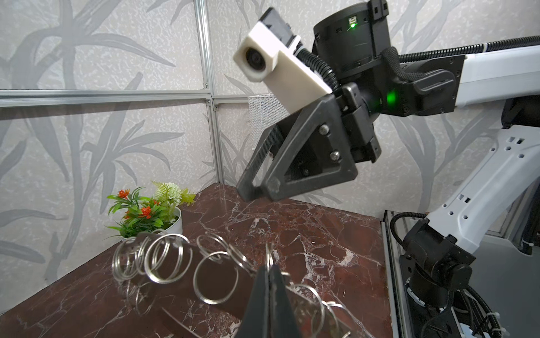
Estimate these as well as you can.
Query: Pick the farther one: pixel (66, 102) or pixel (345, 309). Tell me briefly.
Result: Pixel (66, 102).
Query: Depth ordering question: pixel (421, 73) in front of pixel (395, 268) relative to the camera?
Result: yes
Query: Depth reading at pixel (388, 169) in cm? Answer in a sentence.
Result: Its depth is about 63.3 cm.
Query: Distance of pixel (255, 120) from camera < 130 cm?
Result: yes
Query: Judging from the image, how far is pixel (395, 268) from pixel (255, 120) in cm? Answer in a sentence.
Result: That's roughly 62.7 cm.
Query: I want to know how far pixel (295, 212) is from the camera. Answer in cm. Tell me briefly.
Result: Close to 67.7 cm.
